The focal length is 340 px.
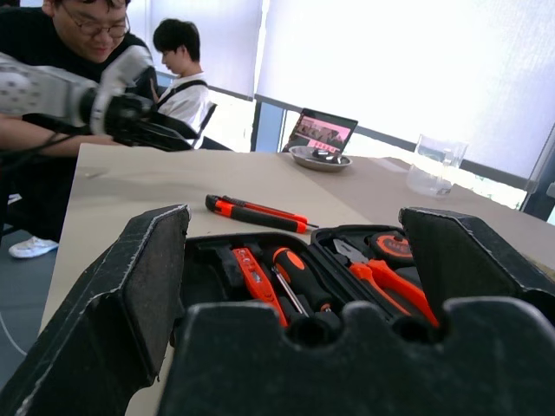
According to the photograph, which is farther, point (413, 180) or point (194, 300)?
point (413, 180)

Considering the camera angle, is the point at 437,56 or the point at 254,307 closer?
the point at 254,307

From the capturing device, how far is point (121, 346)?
0.061 m

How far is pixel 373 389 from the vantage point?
39mm

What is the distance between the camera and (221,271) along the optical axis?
29.7 cm

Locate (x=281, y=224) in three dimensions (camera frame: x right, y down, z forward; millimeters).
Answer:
(6, 26, 427)

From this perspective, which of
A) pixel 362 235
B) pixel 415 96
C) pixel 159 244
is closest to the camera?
pixel 159 244

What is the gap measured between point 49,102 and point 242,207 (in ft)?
0.840

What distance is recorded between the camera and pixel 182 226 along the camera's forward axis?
0.324 feet

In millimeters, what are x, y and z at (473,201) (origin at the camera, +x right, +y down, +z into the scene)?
(389, -4, 674)

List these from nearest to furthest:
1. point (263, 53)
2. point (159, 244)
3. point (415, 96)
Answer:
1. point (159, 244)
2. point (415, 96)
3. point (263, 53)

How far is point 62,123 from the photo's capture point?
0.420m

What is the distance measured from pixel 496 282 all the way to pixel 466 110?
0.998m

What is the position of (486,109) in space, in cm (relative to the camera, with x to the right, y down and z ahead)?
(53.1, -23.8, 86.8)

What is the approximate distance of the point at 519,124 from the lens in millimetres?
812

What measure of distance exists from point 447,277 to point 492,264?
1.6 cm

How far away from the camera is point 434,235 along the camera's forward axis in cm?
8.5

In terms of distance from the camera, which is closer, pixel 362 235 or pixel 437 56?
pixel 362 235

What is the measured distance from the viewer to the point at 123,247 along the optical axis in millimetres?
66

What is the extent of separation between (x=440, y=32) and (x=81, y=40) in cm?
93.0

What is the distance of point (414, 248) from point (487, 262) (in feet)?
0.108

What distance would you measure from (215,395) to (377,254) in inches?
13.09

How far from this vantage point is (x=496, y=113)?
850mm
